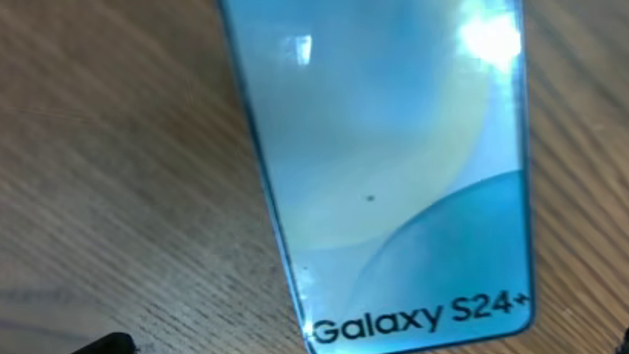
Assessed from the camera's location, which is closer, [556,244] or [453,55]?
[453,55]

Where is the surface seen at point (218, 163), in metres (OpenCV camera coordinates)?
(-0.028, -0.004, 0.152)

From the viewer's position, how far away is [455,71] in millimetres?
130

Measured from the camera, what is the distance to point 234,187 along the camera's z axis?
0.15 m

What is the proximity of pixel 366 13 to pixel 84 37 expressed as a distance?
0.08 m

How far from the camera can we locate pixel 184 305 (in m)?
0.17

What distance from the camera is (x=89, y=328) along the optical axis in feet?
0.57

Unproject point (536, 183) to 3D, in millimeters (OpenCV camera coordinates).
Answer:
(69, 2, 146)

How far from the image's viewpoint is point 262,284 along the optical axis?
16.4 centimetres

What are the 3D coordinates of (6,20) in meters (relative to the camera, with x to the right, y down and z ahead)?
(-0.080, -0.041, 0.144)

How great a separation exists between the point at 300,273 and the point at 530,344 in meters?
0.09

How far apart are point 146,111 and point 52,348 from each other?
89 mm

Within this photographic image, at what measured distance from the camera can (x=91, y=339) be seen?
174 millimetres

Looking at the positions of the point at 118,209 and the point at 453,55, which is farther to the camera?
the point at 118,209

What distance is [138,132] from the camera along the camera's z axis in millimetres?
151

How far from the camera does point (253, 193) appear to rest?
0.15 m

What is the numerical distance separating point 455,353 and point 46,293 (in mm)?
135

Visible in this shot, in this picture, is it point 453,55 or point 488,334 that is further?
point 488,334

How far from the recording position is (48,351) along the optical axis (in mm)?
176

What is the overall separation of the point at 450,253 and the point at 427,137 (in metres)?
0.04

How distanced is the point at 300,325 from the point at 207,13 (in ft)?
0.33
